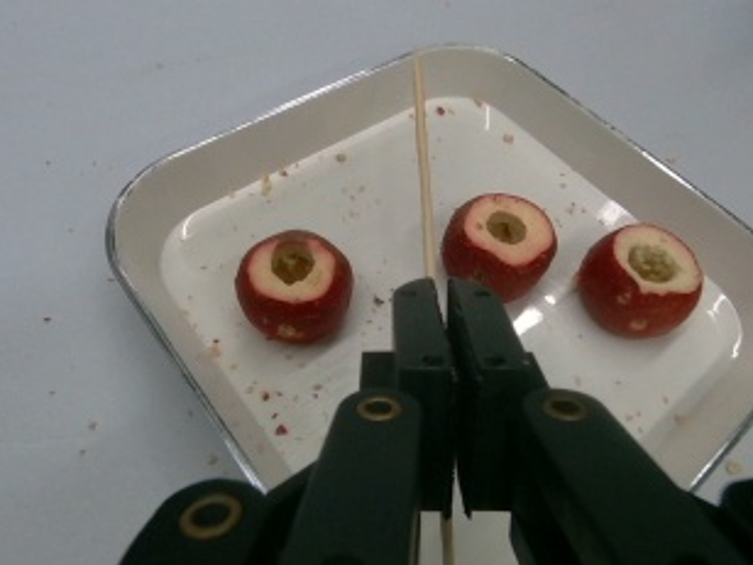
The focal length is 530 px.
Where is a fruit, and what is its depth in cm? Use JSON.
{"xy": [499, 245], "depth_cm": 13.8}
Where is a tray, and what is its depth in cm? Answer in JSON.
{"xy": [311, 167], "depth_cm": 17.5}
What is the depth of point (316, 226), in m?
0.162
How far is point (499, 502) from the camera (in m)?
0.077
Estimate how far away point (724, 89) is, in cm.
22.4
